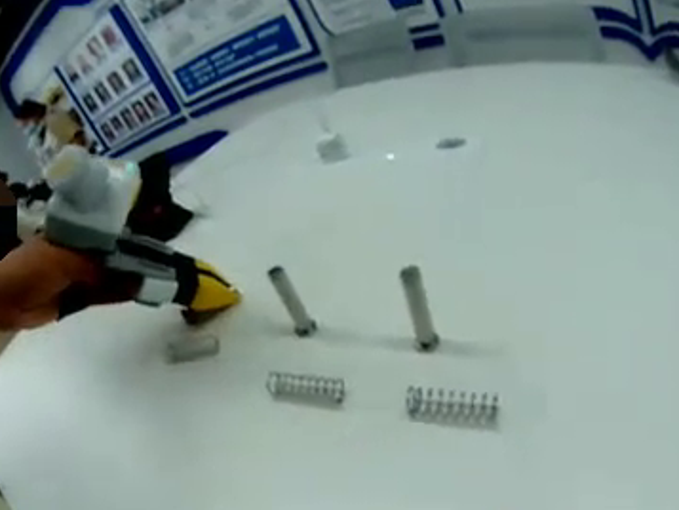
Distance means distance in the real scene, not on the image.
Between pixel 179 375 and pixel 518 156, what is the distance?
0.423m

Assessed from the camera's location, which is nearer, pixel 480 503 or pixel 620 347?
pixel 480 503

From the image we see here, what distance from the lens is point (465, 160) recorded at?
0.451 metres

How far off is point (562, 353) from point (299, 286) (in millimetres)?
219

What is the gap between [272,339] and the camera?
29.7 cm

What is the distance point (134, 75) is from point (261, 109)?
3.668 ft

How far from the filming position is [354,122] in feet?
2.407

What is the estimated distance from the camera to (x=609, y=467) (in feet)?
0.463

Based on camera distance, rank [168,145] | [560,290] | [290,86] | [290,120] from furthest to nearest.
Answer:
[168,145]
[290,86]
[290,120]
[560,290]

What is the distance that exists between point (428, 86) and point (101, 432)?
867mm

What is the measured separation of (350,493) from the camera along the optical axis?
0.175 meters

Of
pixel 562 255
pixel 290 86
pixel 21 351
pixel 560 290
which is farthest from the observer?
pixel 290 86

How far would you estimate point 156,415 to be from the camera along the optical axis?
26.5 cm

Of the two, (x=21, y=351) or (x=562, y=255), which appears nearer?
(x=562, y=255)

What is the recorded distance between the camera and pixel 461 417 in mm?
194

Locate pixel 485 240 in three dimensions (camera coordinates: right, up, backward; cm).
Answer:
(12.0, 1.6, -31.5)

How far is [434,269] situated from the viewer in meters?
0.305

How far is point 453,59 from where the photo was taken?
950 mm

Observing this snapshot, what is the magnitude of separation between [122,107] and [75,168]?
3.301 m

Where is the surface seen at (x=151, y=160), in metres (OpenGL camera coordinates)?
(-0.290, 0.163, -0.579)

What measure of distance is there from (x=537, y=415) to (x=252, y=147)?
0.812 metres

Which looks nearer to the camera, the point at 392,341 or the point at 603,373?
the point at 603,373

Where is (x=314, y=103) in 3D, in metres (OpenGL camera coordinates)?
(-0.055, 0.421, -1.049)
